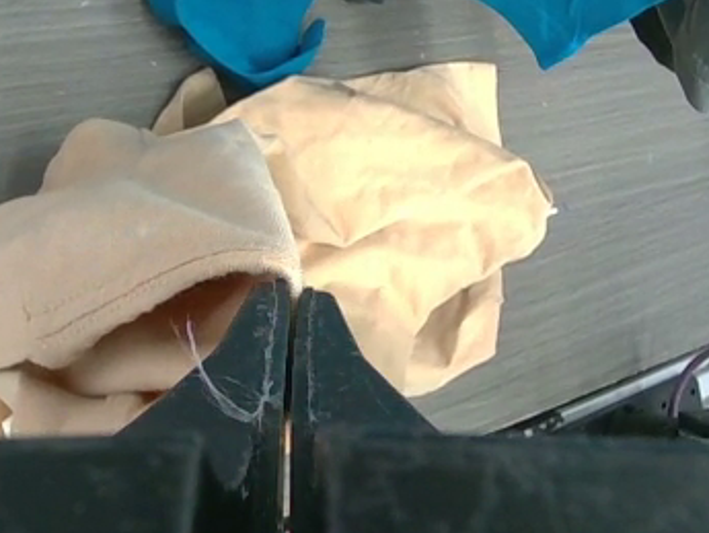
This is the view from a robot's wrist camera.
Has point x=492, y=180 got more than 70 centimetres of space between it and the camera? (yes/no)
no

Find which of point x=662, y=145 and point x=383, y=29 lies farther from the camera.
point x=662, y=145

Quick one: depth of point x=292, y=287, in centimeters? No need to be exact. Leave out the unit.
14

What is the distance between the camera and point x=512, y=381, in centimeters? No need to be exact. Leave out the unit.
65

Given point x=490, y=287 and point x=611, y=381, return the one closer to the camera.
point x=490, y=287

Estimate how far point x=292, y=287 lies from point x=492, y=180 in the physical scene. Give it in centimeters. No need to be exact. Leave out the unit.
41

